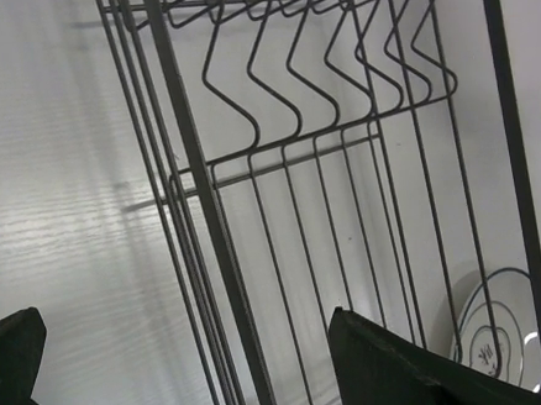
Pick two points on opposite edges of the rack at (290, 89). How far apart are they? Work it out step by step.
Actual span ≈ 25.3 cm
Edge pixels: (173, 264), (531, 204)
Span in pixels = sqrt((531 - 173)^2 + (264 - 204)^2) = 363 px
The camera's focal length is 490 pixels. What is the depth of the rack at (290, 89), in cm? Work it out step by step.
Distance from the camera = focal length * actual span / span in pixels = 490 * 25.3 / 363 = 34.2 cm
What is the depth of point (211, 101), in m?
0.324
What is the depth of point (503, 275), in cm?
51.3
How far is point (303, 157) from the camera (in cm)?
36.7
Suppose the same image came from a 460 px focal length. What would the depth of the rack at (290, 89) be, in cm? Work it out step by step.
Distance from the camera = focal length * actual span / span in pixels = 460 * 25.3 / 363 = 32.1 cm
